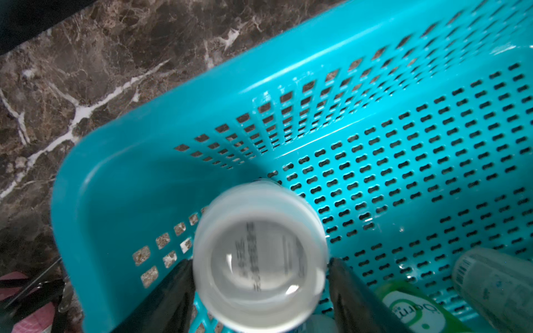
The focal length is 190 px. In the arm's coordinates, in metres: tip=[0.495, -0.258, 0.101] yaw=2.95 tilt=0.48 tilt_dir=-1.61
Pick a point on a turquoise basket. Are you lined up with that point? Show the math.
Turquoise basket: at (376, 109)
Spot straight below the gripper: (262, 267)
Offset right in the image ≈ 0.088 m
Offset up in the image ≈ 0.090 m
Image right, in the arm's axes = (cos(yaw), sin(yaw)) = (cos(2.95), sin(2.95)) = (-0.982, 0.190)
Image up, in the arm's axes = (-sin(yaw), cos(yaw)) = (-0.190, -0.982)
Move = offset right × image right + offset up × image up = 0.088 × (-0.982, 0.190) + 0.090 × (-0.190, -0.982) = (-0.104, -0.072) m
Goal = tip + move = (0.495, -0.258) + (-0.104, -0.072) = (0.391, -0.330) m
Length of the move = √((-0.104)² + (-0.072)²) = 0.126 m
Lined up (within 0.02 m)? 0.126 ≥ 0.02, so no
